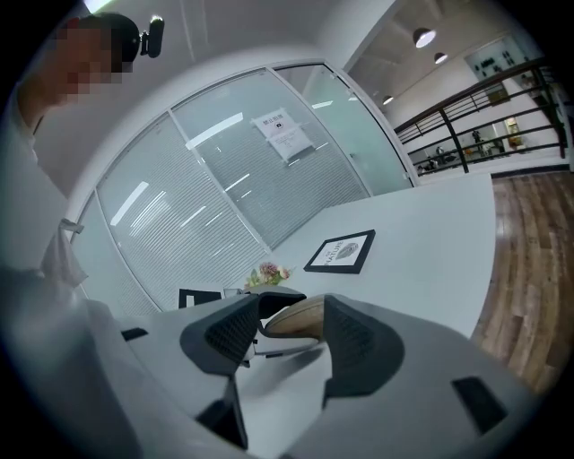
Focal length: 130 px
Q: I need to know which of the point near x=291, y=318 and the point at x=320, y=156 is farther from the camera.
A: The point at x=320, y=156 is the farther one.
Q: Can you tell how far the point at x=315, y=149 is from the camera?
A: About 108.5 centimeters.
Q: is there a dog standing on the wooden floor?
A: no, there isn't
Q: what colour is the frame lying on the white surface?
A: it's black
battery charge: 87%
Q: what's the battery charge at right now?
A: the battery charge is at 87%.
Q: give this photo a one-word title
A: gripper
